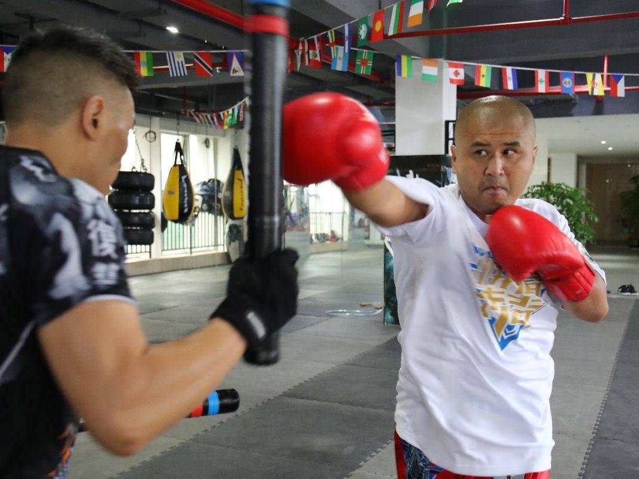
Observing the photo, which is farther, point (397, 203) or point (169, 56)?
point (169, 56)

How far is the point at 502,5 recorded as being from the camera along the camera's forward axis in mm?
6333

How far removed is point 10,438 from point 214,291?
8.25 meters

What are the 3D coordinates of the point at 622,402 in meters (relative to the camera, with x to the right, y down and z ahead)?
(1.94, 1.05, 3.99)

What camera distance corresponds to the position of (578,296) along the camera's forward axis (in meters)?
1.51

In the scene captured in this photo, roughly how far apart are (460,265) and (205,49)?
21.4 ft

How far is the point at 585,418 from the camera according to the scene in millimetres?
3698

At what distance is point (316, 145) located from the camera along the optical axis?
3.37ft

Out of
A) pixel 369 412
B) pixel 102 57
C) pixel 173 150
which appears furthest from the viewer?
pixel 173 150

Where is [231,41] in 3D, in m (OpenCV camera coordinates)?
(-0.92, -2.06, 6.61)

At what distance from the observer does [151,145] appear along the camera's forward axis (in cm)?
1131

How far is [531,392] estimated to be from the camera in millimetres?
1466

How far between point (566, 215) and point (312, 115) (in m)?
6.84

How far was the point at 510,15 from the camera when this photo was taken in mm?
6347

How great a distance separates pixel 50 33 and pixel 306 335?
17.2 ft

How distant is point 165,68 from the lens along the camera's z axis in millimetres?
7941

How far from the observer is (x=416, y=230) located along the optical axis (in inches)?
56.4

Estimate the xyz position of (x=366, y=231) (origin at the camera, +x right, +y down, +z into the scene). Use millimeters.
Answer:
(1093, -195, 14731)

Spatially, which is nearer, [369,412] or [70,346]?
[70,346]

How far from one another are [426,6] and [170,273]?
7.33 meters

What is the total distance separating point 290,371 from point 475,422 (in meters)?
3.48

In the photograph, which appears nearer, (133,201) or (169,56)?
(169,56)

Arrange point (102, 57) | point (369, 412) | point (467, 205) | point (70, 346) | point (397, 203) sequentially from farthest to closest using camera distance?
1. point (369, 412)
2. point (467, 205)
3. point (397, 203)
4. point (102, 57)
5. point (70, 346)
